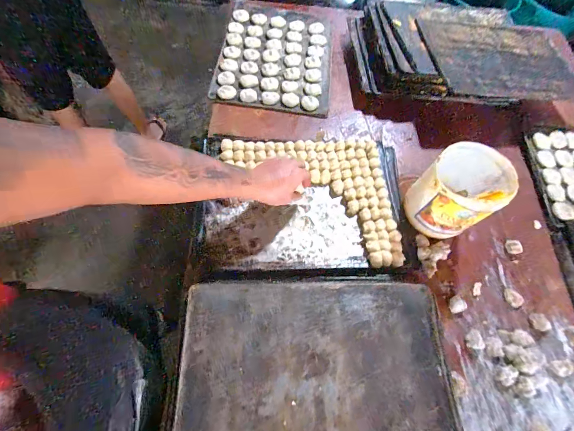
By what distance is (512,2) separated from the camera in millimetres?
1468

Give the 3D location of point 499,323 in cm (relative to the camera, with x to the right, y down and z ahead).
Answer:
(42.8, 21.7, 57.7)

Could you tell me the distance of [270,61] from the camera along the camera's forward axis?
0.836 m

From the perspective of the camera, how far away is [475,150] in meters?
0.556

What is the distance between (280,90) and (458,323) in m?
0.704

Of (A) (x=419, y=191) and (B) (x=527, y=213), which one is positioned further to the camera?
(B) (x=527, y=213)

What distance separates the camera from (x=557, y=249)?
0.649 metres

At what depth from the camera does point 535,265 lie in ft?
2.082

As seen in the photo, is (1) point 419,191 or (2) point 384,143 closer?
(1) point 419,191

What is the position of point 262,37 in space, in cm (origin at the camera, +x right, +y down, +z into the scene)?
(-7.6, -55.2, 89.0)

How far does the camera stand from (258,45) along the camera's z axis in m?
0.862

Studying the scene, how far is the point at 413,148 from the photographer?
75.9 cm

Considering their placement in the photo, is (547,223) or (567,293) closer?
(567,293)

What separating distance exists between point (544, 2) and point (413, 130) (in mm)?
1398

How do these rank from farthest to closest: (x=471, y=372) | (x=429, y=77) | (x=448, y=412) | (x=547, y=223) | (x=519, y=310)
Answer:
(x=429, y=77) → (x=547, y=223) → (x=519, y=310) → (x=471, y=372) → (x=448, y=412)

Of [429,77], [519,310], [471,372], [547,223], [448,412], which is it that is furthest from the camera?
[429,77]

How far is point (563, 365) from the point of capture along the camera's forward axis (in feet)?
1.769

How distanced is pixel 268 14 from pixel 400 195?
74.1 cm

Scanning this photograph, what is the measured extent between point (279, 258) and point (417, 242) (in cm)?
29.8

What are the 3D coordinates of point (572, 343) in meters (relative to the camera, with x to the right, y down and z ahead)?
(0.558, 0.250, 0.561)

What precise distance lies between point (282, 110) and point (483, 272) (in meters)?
0.616

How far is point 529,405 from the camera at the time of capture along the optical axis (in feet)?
1.692

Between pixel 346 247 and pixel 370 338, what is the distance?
0.185m
